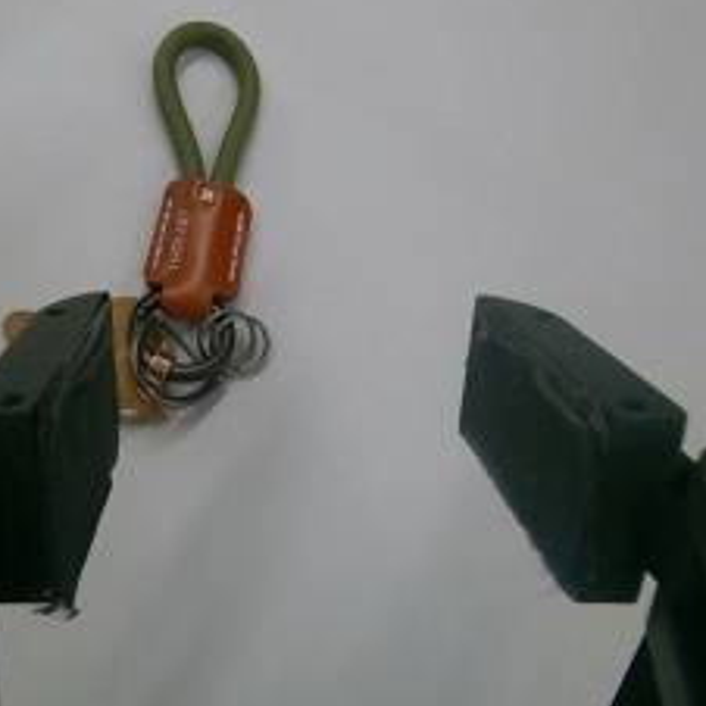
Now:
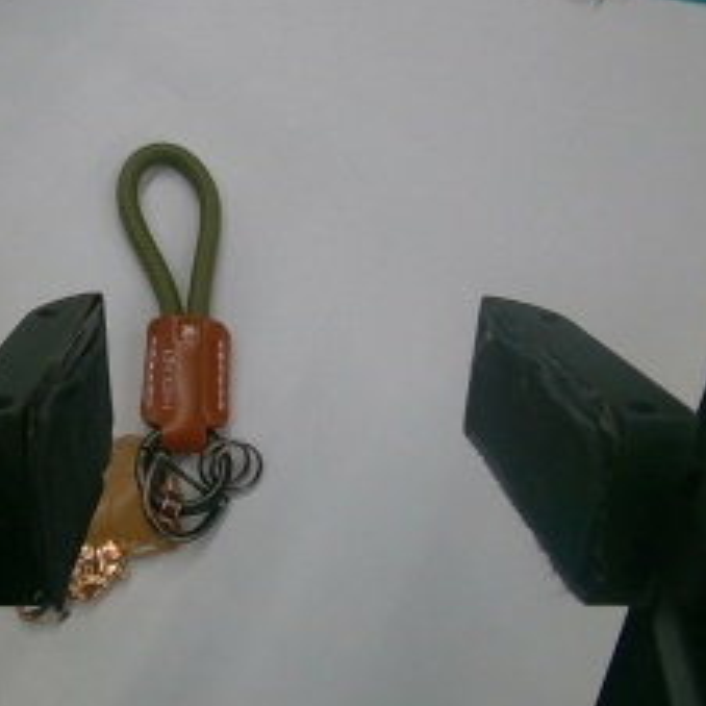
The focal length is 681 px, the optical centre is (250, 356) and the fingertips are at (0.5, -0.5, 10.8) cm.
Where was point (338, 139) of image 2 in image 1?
[392, 46]
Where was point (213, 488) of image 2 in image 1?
[211, 359]
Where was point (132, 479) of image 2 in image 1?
[125, 339]
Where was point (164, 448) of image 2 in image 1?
[162, 308]
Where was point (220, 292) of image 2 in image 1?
[248, 166]
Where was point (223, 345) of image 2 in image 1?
[243, 217]
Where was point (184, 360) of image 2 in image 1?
[199, 225]
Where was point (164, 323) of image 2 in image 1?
[183, 185]
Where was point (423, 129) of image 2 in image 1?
[483, 51]
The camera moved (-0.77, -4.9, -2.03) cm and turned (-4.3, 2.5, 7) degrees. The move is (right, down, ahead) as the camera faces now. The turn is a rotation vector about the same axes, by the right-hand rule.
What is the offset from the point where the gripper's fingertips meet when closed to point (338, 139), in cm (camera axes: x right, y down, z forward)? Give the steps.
Match in image 1: (392, 46)
Lens distortion: small
Corrected for the turn = (392, 46) rotated by (4.3, -2.5, -7) degrees = (323, -29)
Parallax in y = -29 - 139 = -168 px
Pixels from centre = -29 - 356 = -385 px
Depth = (focal length · move down - pixels from centre · move ahead) / parallax = (681 · (-4.9) - (-385) · (-2.03)) / (-168) = (-3336.9 - 781.55) / (-168) = -4118.45 / (-168) = 24.5 cm
Right of the camera = (x - centre x) · depth / focal length = (338 - 250) · 24.5 / 681 = 3.2 cm
Down from the camera = (y - centre y) · depth / focal length = (139 - 356) · 24.5 / 681 = -7.8 cm
Offset = (right, down, depth) - fingertips = (3.2, -7.8, 24.5) - (0.5, -0.5, 10.8) = (2.7, -7.3, 13.7) cm
Is that point where the fingertips would close? no
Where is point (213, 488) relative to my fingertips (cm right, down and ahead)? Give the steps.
Match in image 1: (211, 359)
Lens distortion: small
Corrected for the turn = (211, 359) rotated by (4.3, -2.5, -7) degrees = (179, 314)
Parallax in y = 314 - 488 = -174 px
Pixels from centre = 314 - 356 = -42 px
Depth = (focal length · move down - pixels from centre · move ahead) / parallax = (681 · (-4.9) - (-42) · (-2.03)) / (-174) = (-3336.9 - 85.26) / (-174) = -3422.16 / (-174) = 19.7 cm
Right of the camera = (x - centre x) · depth / focal length = (213 - 250) · 19.7 / 681 = -1.1 cm
Down from the camera = (y - centre y) · depth / focal length = (488 - 356) · 19.7 / 681 = 3.8 cm
Offset = (right, down, depth) - fingertips = (-1.1, 3.8, 19.7) - (0.5, -0.5, 10.8) = (-1.6, 4.3, 8.9) cm
Is that point where the fingertips would close? no
